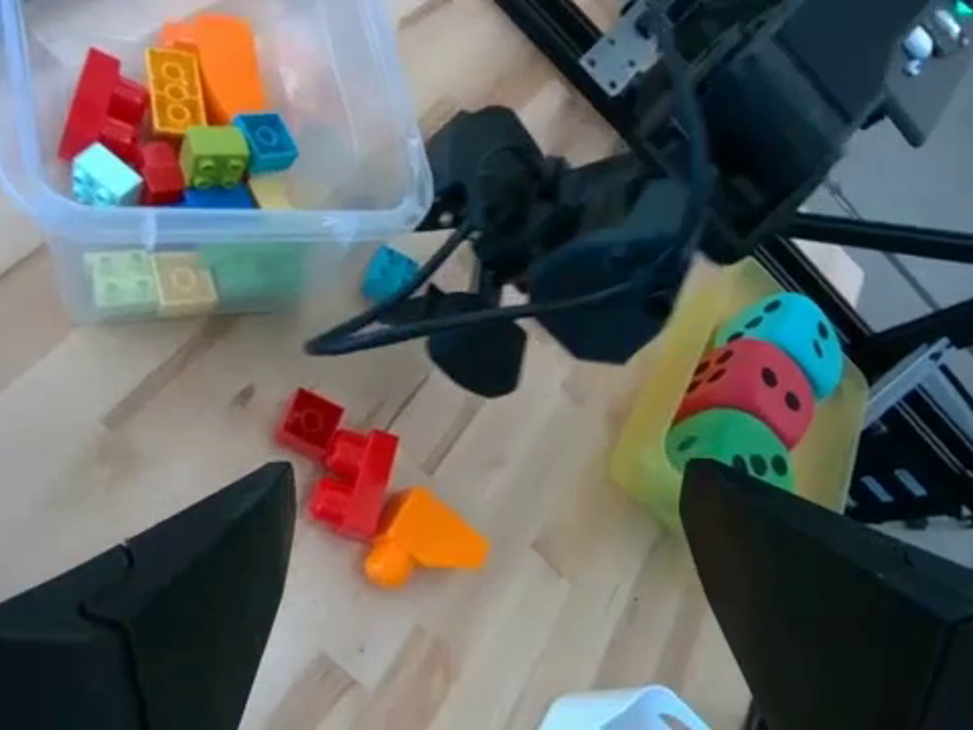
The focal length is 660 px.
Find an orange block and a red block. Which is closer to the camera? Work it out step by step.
Orange block: at (426, 538), depth ≈ 39.6 cm
Red block: at (746, 378), depth ≈ 52.1 cm
Comparison: 39.6 < 52.1
Closer: orange block
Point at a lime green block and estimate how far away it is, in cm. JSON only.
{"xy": [126, 284], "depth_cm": 36.9}
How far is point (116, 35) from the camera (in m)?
0.442
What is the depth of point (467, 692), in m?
0.408
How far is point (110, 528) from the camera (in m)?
0.346
